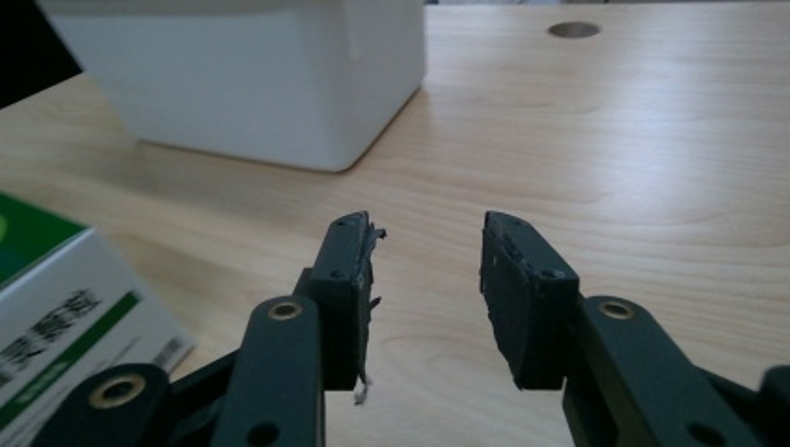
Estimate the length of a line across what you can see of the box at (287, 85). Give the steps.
Real size ≈ 23.5 cm
Edges: (101, 85), (416, 85)
Size in pixels = 416 − 101 = 315 px
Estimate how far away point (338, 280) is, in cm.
7.3
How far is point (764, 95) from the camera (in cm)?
27.3
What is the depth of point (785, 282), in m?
0.168
